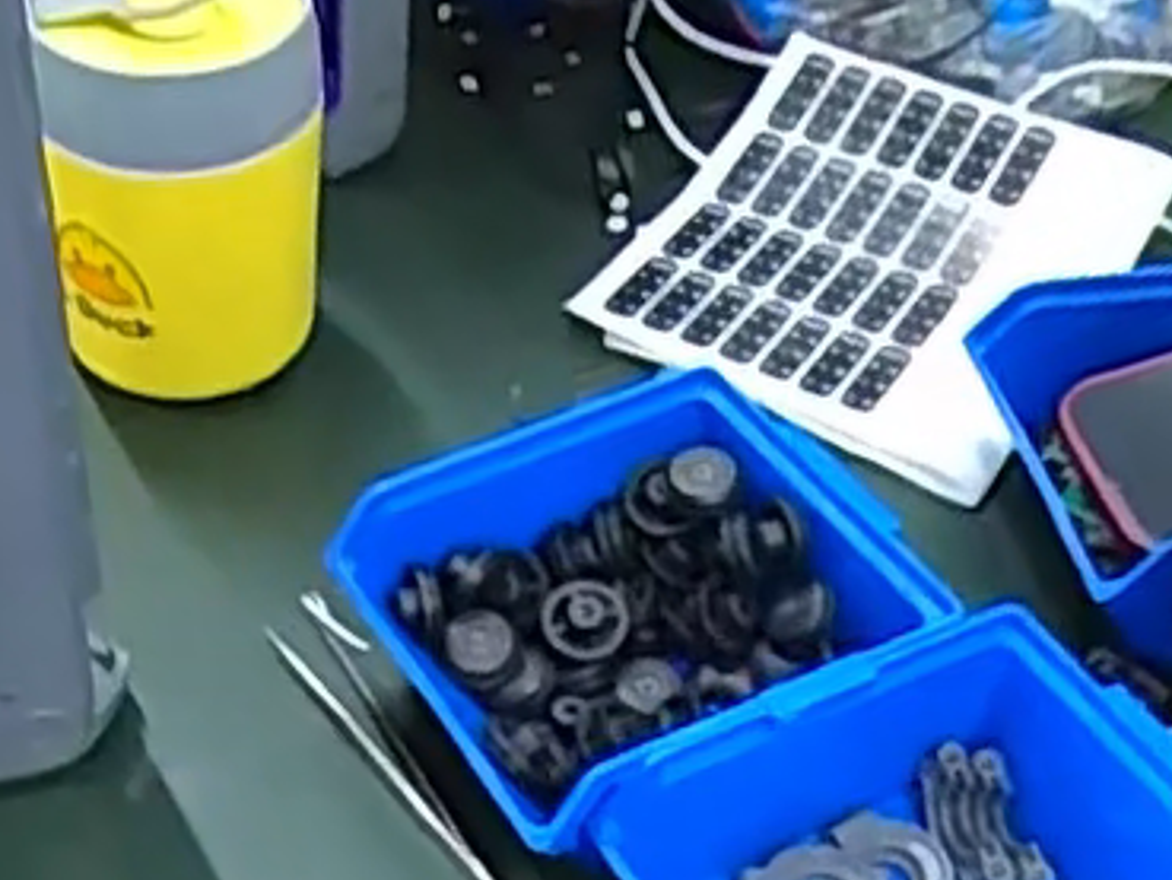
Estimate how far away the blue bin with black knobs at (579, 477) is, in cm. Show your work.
Endpoints: (423, 699), (825, 449)
True size ~ 13.2 cm
Size in pixels = sqrt((825 - 423)**2 + (699 - 449)**2) = 473 px
Focal length ~ 1850 px
Depth = focal length * true size / size in pixels = 1850 * 13.2 / 473 = 51.6 cm
